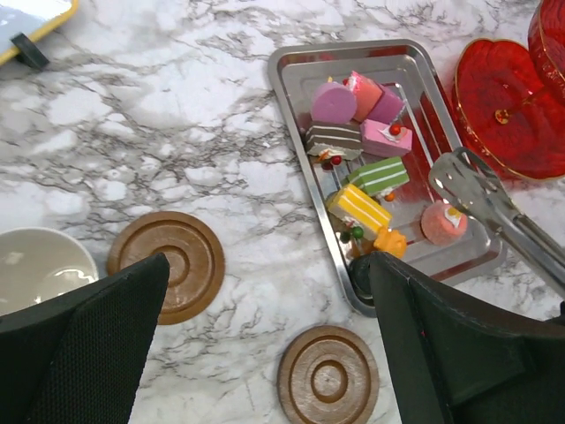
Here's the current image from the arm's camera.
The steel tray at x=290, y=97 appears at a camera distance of 432 millimetres.
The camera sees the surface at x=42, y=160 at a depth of 333 millimetres.
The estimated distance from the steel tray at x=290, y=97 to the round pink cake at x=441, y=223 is 241 millimetres.
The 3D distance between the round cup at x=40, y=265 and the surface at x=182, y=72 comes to 251 millimetres.
